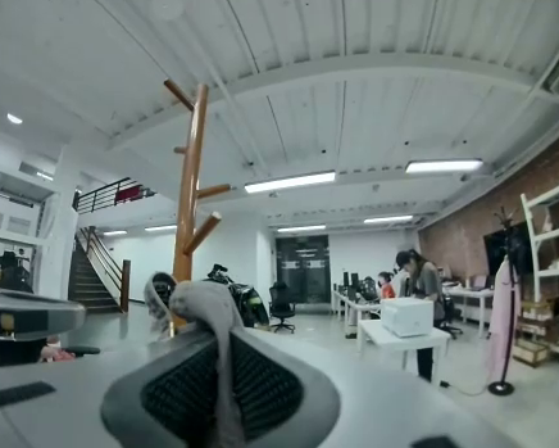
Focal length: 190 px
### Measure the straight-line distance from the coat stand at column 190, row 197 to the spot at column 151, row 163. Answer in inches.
~110.6 in.

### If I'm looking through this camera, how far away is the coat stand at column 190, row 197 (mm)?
~306 mm.

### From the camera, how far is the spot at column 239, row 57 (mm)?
~1247 mm.

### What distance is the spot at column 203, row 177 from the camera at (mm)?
~3002 mm.

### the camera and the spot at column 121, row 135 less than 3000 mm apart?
Yep.

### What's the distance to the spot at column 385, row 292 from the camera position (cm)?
~313.3 cm.

